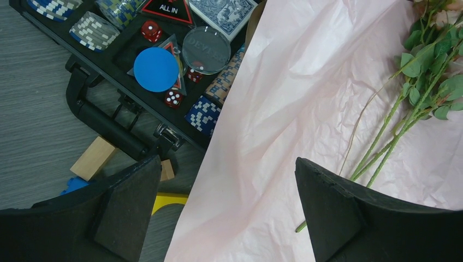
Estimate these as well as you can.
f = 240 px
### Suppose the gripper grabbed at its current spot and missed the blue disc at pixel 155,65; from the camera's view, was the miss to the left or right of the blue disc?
right

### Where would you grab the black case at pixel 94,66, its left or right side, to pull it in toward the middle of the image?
right

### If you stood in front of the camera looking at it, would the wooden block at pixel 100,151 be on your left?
no

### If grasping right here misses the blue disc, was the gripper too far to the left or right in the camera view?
right

